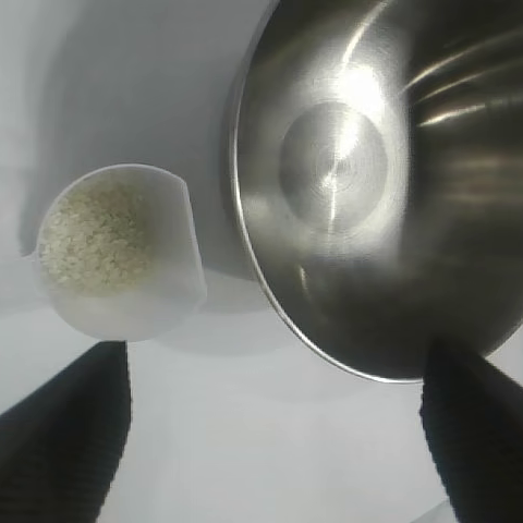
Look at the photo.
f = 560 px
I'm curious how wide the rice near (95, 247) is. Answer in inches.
Roughly 2.2 in.

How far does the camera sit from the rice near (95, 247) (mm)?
Looks like 296 mm.

